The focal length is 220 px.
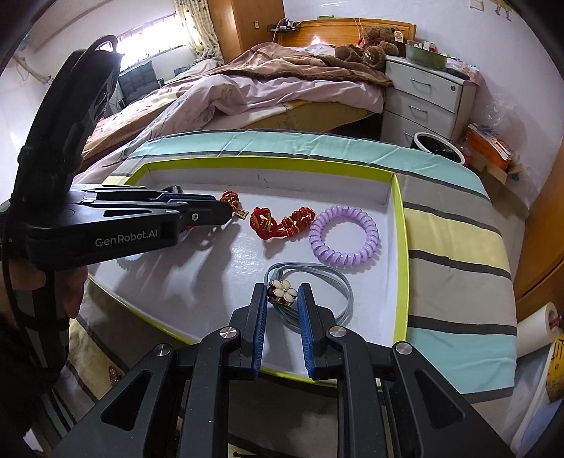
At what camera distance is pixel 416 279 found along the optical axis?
127 millimetres

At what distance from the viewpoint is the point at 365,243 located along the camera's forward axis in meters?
0.147

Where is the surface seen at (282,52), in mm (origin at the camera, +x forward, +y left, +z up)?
(1237, -18, 1437)

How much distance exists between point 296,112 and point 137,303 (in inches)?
31.49

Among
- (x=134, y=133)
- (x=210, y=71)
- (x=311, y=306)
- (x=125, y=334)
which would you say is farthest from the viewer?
(x=210, y=71)

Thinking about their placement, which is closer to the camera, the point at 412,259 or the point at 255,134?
the point at 412,259

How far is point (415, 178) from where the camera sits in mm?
187

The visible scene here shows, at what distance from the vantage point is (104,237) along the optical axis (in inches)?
2.63

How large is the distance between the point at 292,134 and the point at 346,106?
0.734 metres

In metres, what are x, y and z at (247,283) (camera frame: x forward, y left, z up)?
(0.144, 0.022, -0.031)

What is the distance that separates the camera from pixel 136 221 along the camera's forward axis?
8.0 centimetres

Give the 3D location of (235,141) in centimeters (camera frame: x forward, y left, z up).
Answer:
(27.0, 6.0, 12.8)

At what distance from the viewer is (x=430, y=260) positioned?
13.3 centimetres

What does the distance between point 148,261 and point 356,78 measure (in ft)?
3.383

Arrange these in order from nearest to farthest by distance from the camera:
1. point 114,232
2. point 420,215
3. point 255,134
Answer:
point 114,232 < point 420,215 < point 255,134

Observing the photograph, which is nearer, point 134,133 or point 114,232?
point 114,232

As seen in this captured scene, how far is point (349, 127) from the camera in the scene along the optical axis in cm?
105.4

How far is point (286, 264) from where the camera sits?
0.148m

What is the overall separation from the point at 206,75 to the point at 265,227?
1.876 metres

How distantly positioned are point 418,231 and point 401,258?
0.061 metres

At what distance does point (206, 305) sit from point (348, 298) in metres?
0.093

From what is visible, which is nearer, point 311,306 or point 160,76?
point 311,306

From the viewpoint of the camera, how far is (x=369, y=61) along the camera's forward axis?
0.727 metres
